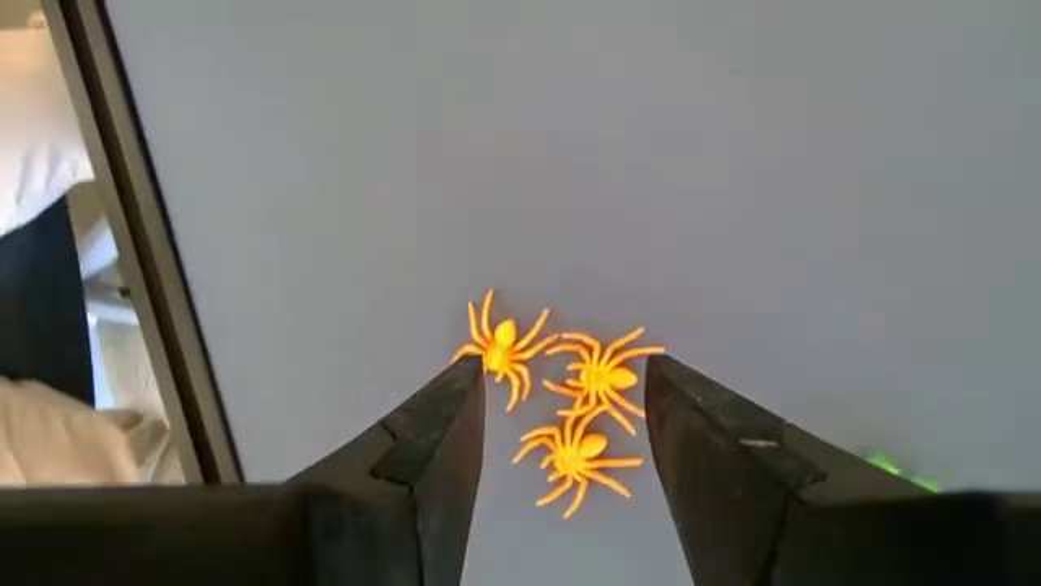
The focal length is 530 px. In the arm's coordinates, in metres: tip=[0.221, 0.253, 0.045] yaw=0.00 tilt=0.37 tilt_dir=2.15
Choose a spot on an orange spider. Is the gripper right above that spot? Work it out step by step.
Orange spider: at (505, 350)
Going straight down, the gripper lands at: (590, 345)
Gap right in the picture ~ -0.027 m
Gap up in the picture ~ -0.003 m
Picture right, in the arm's axes = (cos(yaw), sin(yaw)) = (cos(0.00), sin(0.00)) = (1.000, 0.000)
Picture up, in the arm's axes = (-sin(yaw), cos(yaw)) = (0.000, 1.000)
Move = gap right * picture right + gap up * picture up = -0.027 * (1.000, 0.000) + (-0.003) * (0.000, 1.000) = (-0.027, -0.003) m
New position = tip + move = (0.221, 0.253) + (-0.027, -0.003) = (0.194, 0.250) m
Distance to move = sqrt((-0.027)**2 + (-0.003)**2) = 0.027 m
Lined up (within 0.02 m)? 0.027 >= 0.02, so no
